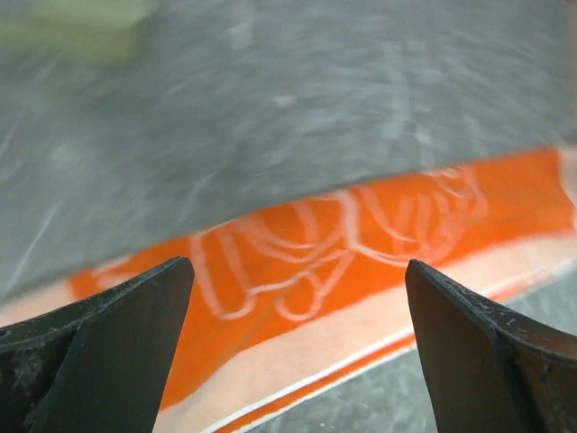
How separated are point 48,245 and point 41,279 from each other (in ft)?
0.082

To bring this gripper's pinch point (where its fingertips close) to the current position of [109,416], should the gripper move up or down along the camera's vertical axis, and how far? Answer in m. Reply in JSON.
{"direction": "down", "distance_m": 0.028}

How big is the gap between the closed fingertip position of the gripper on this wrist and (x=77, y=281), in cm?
21.9

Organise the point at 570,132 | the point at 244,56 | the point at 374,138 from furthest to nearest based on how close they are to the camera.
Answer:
the point at 570,132, the point at 374,138, the point at 244,56

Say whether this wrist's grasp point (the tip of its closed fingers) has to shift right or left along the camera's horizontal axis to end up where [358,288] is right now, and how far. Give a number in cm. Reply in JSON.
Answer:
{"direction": "right", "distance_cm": 6.6}

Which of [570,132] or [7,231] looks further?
[570,132]

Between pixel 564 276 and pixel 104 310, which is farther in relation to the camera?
pixel 564 276

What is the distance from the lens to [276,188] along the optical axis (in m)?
0.378

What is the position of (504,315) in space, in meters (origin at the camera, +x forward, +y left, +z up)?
(0.086, -0.050, -0.023)

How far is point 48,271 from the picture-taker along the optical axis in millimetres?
300

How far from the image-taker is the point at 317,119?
1.336 ft

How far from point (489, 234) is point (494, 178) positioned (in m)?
0.075

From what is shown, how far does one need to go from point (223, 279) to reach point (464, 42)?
44.9 cm

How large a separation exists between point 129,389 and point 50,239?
247mm

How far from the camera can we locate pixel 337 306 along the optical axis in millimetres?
374

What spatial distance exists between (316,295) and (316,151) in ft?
0.478

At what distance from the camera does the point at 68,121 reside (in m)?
0.322

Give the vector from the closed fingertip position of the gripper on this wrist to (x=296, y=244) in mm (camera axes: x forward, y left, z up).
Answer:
(215, -4, -7)

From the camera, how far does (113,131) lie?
332 mm

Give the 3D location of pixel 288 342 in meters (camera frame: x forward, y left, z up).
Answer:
(0.353, -0.001, -0.114)

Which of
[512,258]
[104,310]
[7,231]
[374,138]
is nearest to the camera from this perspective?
[104,310]

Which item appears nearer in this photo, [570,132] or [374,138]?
[374,138]

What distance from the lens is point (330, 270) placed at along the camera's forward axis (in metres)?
0.375

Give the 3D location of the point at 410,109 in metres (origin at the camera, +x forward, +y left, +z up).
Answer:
(0.457, -0.147, 0.128)

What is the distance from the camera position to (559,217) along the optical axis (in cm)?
51.0

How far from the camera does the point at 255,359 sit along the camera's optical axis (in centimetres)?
34.1

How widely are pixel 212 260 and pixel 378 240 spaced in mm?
171
